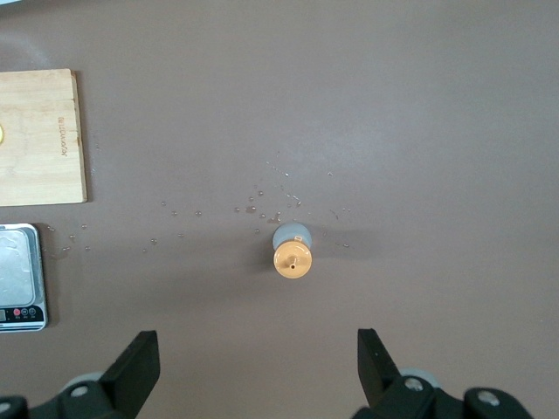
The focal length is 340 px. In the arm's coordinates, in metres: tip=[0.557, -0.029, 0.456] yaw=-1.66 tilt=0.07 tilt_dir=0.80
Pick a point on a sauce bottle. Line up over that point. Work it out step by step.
Sauce bottle: at (292, 252)
Going straight down, the gripper lands at: (286, 225)
Gap right in the picture ≈ 0.012 m
Gap up in the picture ≈ -0.020 m
Picture right, in the arm's axes = (cos(yaw), sin(yaw)) = (cos(-1.66), sin(-1.66)) = (-0.089, -0.996)
Picture up, in the arm's axes = (-sin(yaw), cos(yaw)) = (0.996, -0.089)
Move = gap right × picture right + gap up × picture up = 0.012 × (-0.089, -0.996) + (-0.020) × (0.996, -0.089) = (-0.021, -0.010) m
Goal = tip + move = (0.557, -0.029) + (-0.021, -0.010) = (0.536, -0.039) m
Distance to move = √((-0.021)² + (-0.010)²) = 0.023 m
Already lined up (within 0.02 m)? 0.023 ≥ 0.02, so no
